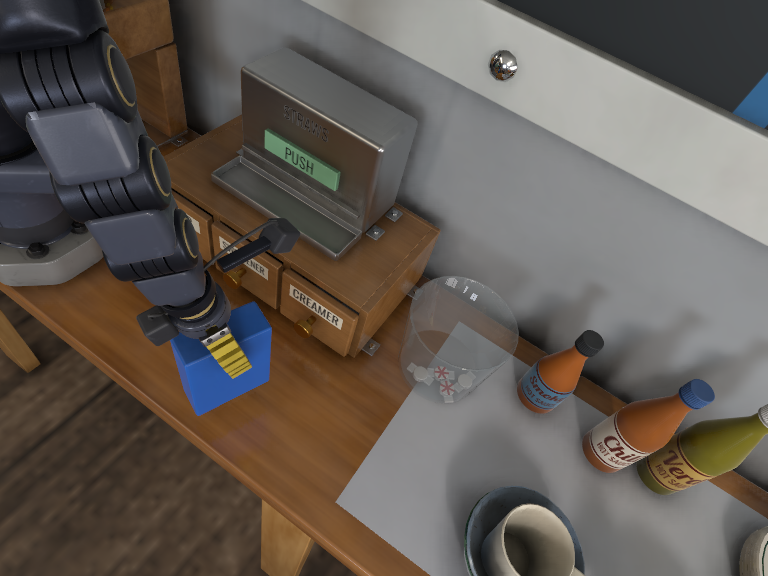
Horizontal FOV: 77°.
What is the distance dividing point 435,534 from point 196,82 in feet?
2.65

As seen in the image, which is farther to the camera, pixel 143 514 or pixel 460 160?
pixel 143 514

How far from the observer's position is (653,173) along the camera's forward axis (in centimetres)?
50.3

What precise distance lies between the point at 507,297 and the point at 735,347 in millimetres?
296

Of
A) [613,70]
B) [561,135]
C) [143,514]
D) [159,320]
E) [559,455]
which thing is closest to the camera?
[159,320]

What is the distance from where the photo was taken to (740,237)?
1.707 feet

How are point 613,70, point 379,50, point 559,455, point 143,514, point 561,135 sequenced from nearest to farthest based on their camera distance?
point 613,70 → point 561,135 → point 379,50 → point 559,455 → point 143,514

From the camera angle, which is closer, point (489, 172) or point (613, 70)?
point (613, 70)

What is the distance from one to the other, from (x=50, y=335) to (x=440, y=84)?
1.44 m

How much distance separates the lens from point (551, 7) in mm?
473

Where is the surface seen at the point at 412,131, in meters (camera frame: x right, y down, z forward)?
(0.036, -0.196, 0.606)

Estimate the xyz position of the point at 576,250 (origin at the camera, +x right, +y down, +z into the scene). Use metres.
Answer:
(0.255, -0.050, 0.640)

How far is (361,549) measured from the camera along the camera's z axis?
21.35 inches

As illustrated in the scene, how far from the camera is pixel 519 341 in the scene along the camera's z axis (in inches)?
30.07

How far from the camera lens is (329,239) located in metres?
0.65

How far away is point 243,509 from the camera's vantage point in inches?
50.65

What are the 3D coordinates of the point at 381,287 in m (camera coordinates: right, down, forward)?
(-0.003, -0.001, 0.627)

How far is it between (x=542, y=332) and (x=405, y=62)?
44.7cm

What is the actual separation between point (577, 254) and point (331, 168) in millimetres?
342

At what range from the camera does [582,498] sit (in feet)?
2.06

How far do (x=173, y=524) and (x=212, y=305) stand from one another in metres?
1.09

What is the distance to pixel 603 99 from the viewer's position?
486 millimetres
